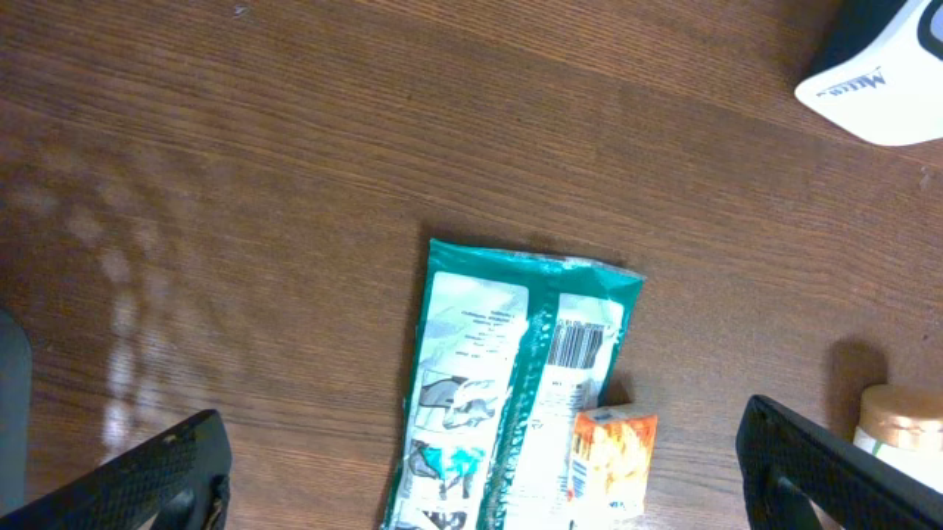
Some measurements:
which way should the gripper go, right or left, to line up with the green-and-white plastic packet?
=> right
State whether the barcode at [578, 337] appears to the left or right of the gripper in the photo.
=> right
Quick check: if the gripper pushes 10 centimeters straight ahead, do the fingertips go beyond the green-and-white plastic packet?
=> no
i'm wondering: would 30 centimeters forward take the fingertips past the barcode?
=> yes
